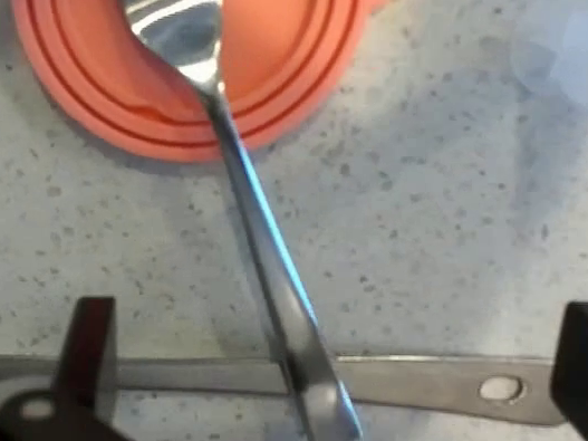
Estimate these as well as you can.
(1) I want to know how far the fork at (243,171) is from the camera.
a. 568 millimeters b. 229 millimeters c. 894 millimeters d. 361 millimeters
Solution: b
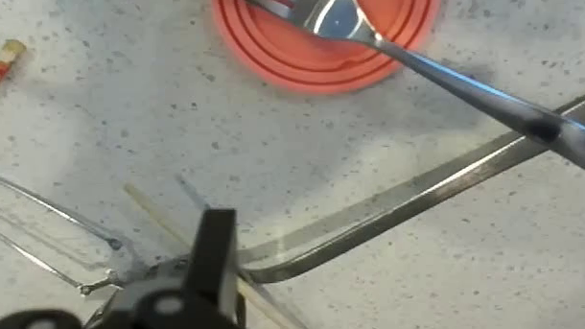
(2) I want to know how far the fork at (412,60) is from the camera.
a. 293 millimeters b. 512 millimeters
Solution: a
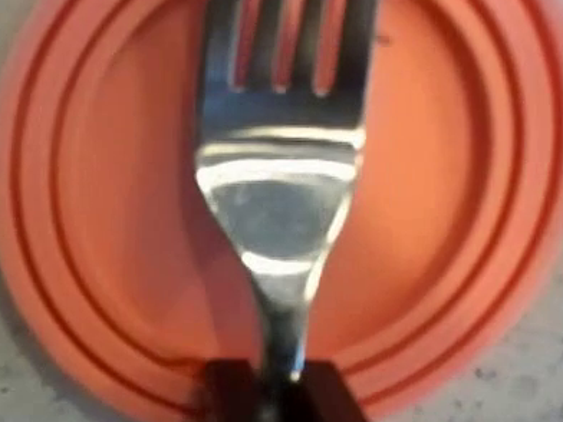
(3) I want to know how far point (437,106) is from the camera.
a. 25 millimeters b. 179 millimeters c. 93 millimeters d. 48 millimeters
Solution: b
